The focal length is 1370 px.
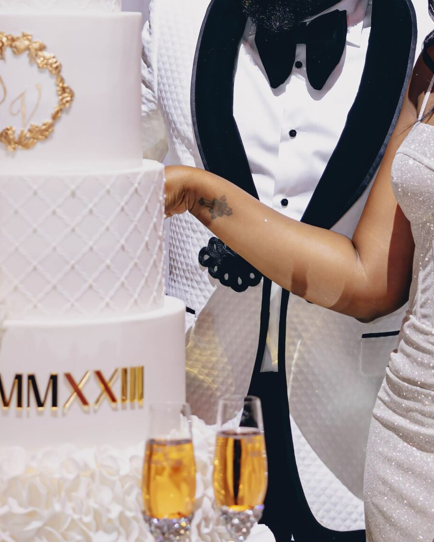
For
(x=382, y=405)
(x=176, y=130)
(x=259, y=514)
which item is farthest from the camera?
(x=176, y=130)

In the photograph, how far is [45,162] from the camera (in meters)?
1.76

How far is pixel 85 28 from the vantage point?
1.74m

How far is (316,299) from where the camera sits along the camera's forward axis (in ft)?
7.64

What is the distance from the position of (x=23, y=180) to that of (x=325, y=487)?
3.53 ft

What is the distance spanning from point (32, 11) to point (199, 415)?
3.63 ft

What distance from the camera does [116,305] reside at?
178cm

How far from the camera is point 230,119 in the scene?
98.6 inches

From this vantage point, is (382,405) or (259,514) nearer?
(259,514)

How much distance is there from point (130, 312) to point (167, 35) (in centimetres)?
92

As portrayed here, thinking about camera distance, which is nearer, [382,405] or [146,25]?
[382,405]

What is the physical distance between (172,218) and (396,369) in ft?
2.29

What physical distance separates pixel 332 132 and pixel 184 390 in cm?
68

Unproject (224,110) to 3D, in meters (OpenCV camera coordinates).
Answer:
(0.01, -0.29, 2.51)

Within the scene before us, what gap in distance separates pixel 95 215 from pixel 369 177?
798 millimetres

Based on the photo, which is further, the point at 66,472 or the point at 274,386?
the point at 274,386

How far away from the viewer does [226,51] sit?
8.30 ft

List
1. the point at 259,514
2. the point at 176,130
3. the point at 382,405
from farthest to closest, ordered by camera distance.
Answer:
the point at 176,130 > the point at 382,405 > the point at 259,514

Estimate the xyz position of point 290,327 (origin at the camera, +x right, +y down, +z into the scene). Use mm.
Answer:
(136, 104, 2536)

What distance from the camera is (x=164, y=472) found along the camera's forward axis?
1572mm

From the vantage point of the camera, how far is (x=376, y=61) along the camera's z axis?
2.49 m

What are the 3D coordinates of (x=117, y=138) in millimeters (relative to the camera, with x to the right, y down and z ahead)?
(-130, -173, 1791)

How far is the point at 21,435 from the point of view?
1737 millimetres
